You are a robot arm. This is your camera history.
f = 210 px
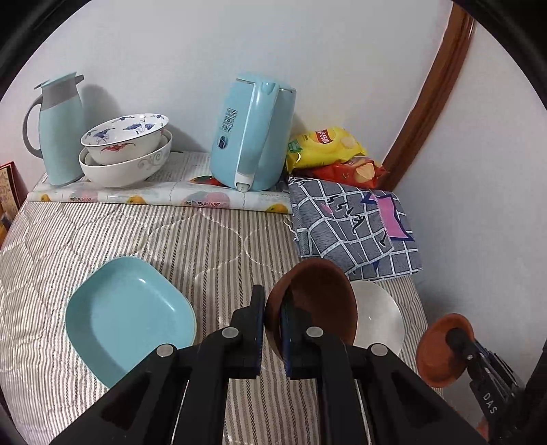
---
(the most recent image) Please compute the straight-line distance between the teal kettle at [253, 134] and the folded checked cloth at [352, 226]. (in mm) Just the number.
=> 225
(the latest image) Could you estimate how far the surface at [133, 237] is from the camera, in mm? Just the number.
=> 271
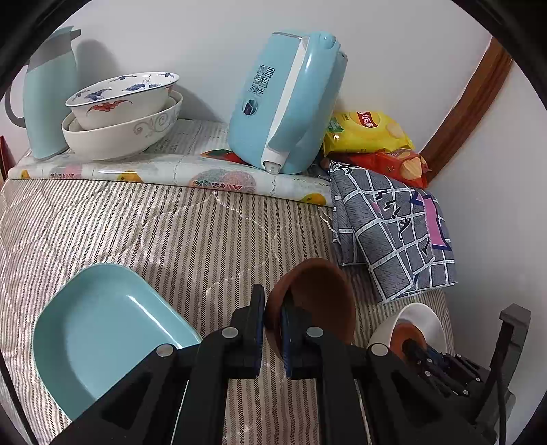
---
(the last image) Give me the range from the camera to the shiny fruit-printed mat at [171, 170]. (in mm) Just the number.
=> 223
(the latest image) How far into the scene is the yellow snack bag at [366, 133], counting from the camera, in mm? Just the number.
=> 303
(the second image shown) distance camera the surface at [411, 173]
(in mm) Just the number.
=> 275
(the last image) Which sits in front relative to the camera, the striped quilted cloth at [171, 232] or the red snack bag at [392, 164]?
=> striped quilted cloth
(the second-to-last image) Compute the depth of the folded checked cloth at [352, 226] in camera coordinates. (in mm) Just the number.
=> 349
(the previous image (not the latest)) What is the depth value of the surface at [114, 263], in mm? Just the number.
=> 199
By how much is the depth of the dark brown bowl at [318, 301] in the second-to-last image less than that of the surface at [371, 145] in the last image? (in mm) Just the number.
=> 173
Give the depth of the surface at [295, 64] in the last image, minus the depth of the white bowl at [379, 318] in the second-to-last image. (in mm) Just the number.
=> -85
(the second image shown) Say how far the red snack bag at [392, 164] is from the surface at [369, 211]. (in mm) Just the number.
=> 148
